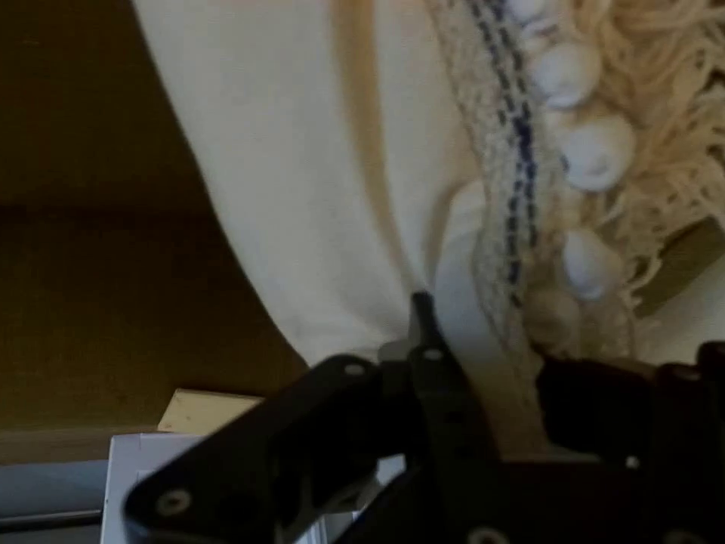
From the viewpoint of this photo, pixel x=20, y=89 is 54.1 cm away.
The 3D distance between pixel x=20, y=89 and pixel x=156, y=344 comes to 38.8 cm.
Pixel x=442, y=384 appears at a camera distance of 11.5 cm.
